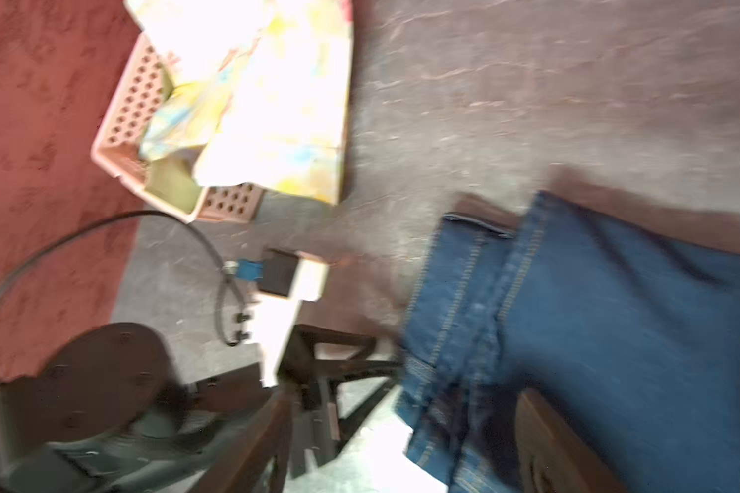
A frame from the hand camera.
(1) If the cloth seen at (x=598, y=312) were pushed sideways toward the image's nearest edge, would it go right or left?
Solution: right
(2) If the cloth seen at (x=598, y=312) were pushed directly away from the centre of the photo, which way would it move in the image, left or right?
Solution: right
